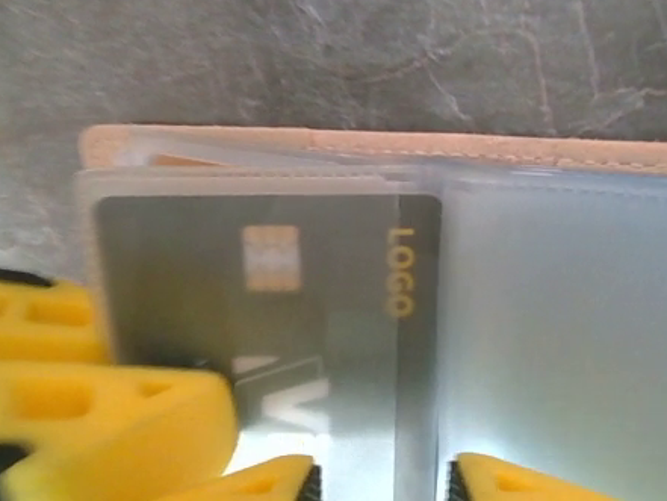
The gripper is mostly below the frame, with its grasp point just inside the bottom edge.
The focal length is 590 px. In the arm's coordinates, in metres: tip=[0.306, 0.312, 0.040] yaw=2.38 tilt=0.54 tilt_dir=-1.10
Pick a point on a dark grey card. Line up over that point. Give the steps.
Dark grey card: at (271, 300)
Going straight down, the gripper lands at: (414, 445)
Gap right in the picture ~ -0.021 m
Gap up in the picture ~ 0.027 m
Picture right, in the arm's axes = (cos(yaw), sin(yaw)) = (cos(2.38), sin(2.38)) = (-0.724, 0.690)
Picture up, in the arm's axes = (-sin(yaw), cos(yaw)) = (-0.690, -0.724)
Move = gap right * picture right + gap up * picture up = -0.021 * (-0.724, 0.690) + 0.027 * (-0.690, -0.724) = (-0.003, -0.034) m
Goal = tip + move = (0.306, 0.312) + (-0.003, -0.034) = (0.303, 0.278) m
Distance to move = sqrt((-0.003)**2 + (-0.034)**2) = 0.034 m
Lined up to begin with (within 0.02 m)? 0.034 >= 0.02, so no
